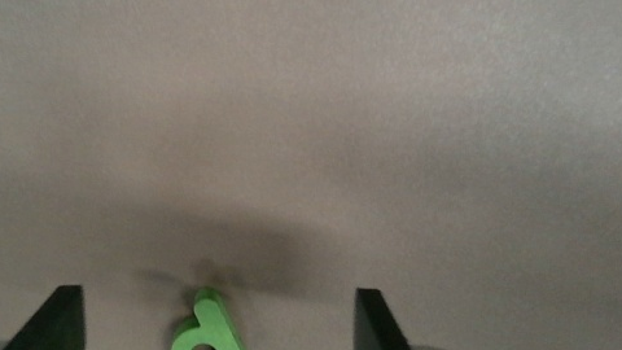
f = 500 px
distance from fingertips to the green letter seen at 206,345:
2 centimetres
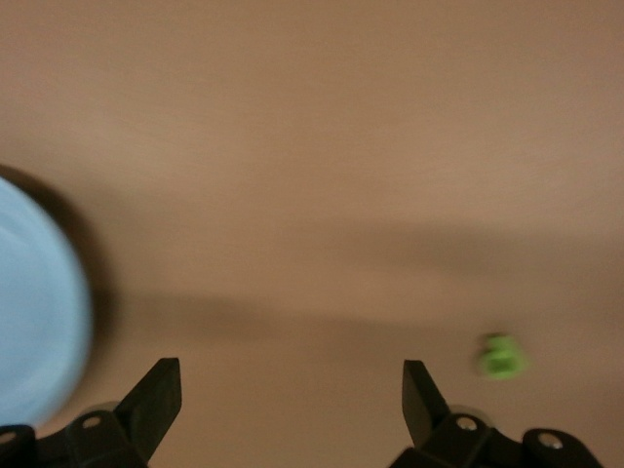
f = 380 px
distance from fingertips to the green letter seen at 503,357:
19 centimetres
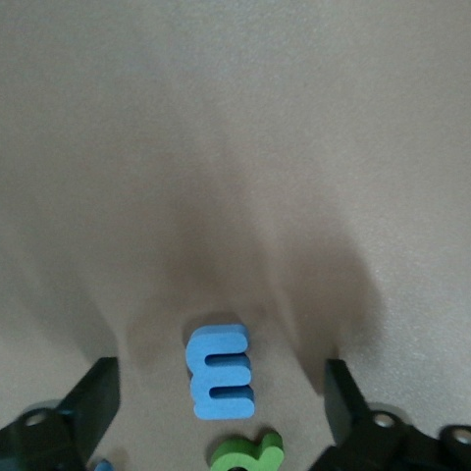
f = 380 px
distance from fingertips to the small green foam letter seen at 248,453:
3 centimetres
